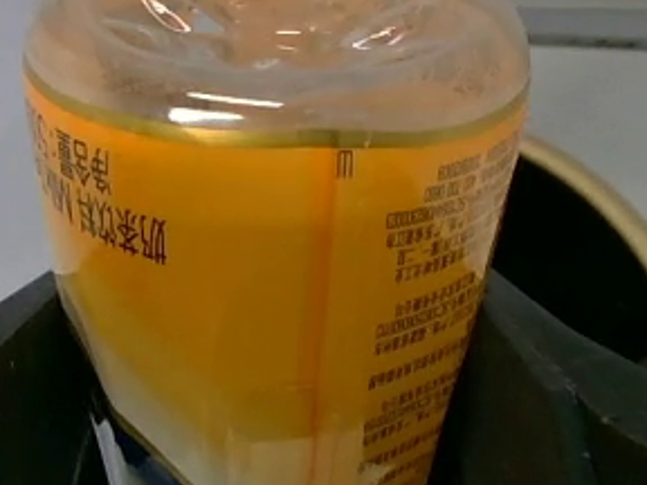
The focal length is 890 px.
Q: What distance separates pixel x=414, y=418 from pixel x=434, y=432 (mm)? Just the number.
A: 9
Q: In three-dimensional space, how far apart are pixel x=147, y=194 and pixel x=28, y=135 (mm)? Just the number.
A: 482
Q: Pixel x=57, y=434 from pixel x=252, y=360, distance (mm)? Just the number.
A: 33
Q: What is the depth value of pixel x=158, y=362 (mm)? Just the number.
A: 113
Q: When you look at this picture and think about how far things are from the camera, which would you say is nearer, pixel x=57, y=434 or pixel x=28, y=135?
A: pixel x=57, y=434
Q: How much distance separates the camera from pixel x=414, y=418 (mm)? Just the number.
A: 124
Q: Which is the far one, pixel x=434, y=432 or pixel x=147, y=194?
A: pixel x=434, y=432
